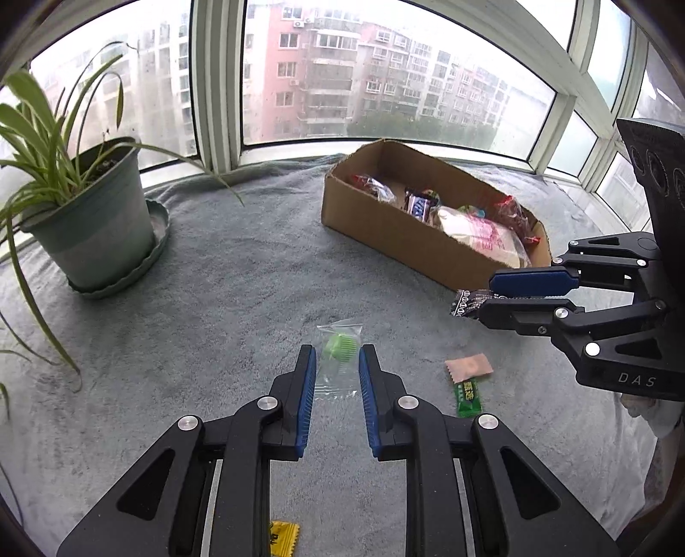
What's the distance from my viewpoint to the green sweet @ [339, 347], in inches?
4.6 in.
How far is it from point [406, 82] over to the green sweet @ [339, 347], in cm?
46.9 cm.
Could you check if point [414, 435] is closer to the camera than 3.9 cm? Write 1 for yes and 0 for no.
0
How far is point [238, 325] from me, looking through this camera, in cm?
20.2 cm.
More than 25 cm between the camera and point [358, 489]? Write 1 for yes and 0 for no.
0
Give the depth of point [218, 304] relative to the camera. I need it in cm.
21.0 cm.
